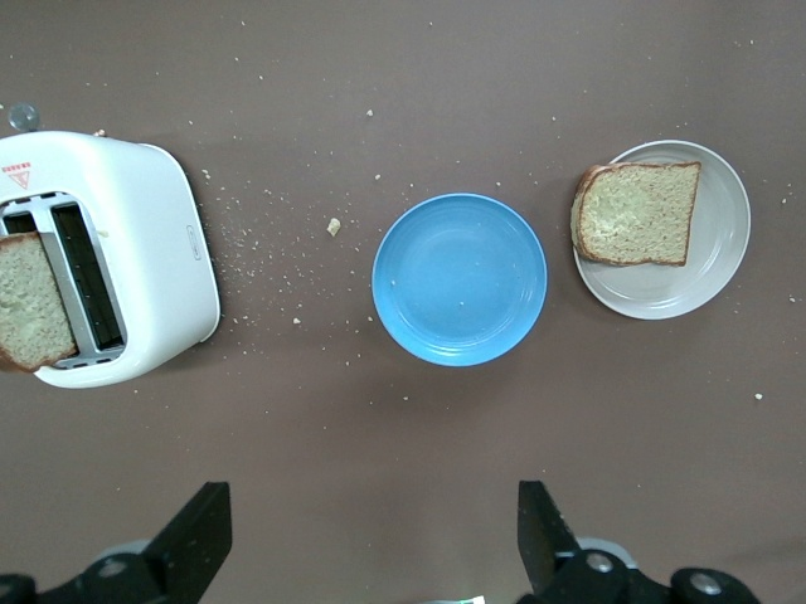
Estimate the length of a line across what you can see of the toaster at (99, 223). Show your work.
Physical size ≈ 21.0 cm
Edges: (77, 134), (138, 376)
Size in pixels = √((138 − 77)² + (376 − 134)²) = 250 px
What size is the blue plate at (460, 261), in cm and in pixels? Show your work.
Physical size ≈ 19.5 cm
Edges: (373, 279), (545, 279)
Size in pixels = 545 − 373 = 172 px
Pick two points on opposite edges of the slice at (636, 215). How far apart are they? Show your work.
Physical size ≈ 10.7 cm
Edges: (636, 164), (636, 263)
Size in pixels = 263 − 164 = 99 px
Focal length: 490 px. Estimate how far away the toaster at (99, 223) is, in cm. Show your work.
Depth = focal length × physical size / size in pixels = 490 × 21.0 / 250 = 41.2 cm
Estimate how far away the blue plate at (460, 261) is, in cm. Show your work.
Depth = focal length × physical size / size in pixels = 490 × 19.5 / 172 = 55.6 cm
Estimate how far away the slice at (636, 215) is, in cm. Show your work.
Depth = focal length × physical size / size in pixels = 490 × 10.7 / 99 = 53.0 cm
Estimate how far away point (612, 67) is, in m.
0.525
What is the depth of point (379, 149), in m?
0.544
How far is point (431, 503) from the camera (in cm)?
63.7
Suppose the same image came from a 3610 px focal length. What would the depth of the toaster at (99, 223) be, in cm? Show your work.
Depth = focal length × physical size / size in pixels = 3610 × 21.0 / 250 = 303.2 cm
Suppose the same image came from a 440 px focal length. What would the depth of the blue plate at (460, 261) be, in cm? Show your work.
Depth = focal length × physical size / size in pixels = 440 × 19.5 / 172 = 49.9 cm
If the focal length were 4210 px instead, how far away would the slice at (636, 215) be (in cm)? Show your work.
Depth = focal length × physical size / size in pixels = 4210 × 10.7 / 99 = 455.0 cm
